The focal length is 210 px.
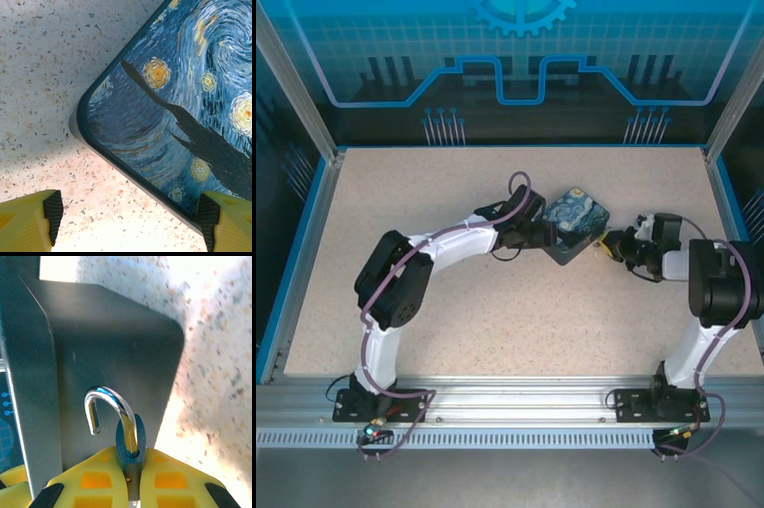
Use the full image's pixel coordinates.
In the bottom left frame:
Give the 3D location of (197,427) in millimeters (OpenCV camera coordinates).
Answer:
(34, 22, 97)

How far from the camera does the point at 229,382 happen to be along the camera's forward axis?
3.11 inches

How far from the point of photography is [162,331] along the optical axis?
0.090m

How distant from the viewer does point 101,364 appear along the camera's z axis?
80 mm

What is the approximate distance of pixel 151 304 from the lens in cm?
11.6

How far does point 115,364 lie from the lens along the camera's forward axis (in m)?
0.083

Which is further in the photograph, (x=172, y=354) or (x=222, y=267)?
(x=172, y=354)

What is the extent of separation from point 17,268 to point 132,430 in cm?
50.4

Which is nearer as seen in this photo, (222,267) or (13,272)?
(222,267)

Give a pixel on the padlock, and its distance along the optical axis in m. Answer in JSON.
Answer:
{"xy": [130, 442], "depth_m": 0.071}

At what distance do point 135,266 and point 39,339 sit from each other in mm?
87

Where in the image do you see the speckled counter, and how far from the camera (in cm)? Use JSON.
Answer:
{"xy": [235, 361], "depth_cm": 7.6}

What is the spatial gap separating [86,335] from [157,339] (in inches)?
1.21

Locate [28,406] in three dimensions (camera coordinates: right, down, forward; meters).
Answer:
(-0.036, 0.009, 0.076)

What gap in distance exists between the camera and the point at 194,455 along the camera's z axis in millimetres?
102

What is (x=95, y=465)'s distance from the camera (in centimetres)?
7.5

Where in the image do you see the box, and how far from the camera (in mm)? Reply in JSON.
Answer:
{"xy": [109, 345], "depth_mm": 78}

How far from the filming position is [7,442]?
77.7 centimetres

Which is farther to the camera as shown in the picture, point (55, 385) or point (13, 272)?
point (13, 272)
